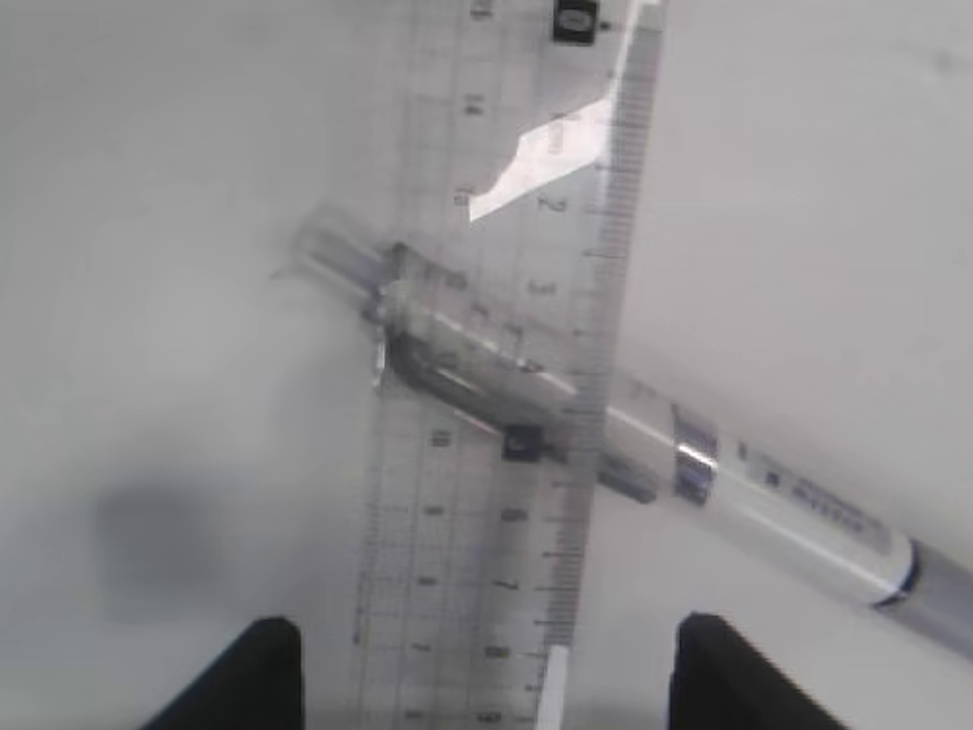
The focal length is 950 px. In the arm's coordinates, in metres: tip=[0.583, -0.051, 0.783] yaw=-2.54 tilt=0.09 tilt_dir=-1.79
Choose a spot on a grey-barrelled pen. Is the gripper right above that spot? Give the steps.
Grey-barrelled pen: pixel (781, 513)
Where the gripper would land: (481, 627)
Error right in the image: about 0.040 m
Error up in the image: about 0.017 m
Image right, in the arm's axes = (cos(yaw), sin(yaw)) = (cos(-2.54), sin(-2.54)) = (-0.824, -0.566)
Image up, in the arm's axes = (-sin(yaw), cos(yaw)) = (0.566, -0.824)
Move = error right * image right + error up * image up = 0.040 * (-0.824, -0.566) + 0.017 * (0.566, -0.824) = (-0.023, -0.037) m
New position = tip + move = (0.583, -0.051) + (-0.023, -0.037) = (0.560, -0.088) m
Distance to move = sqrt((-0.023)^2 + (-0.037)^2) = 0.044 m
Lined up (within 0.02 m)? 0.044 >= 0.02, so no
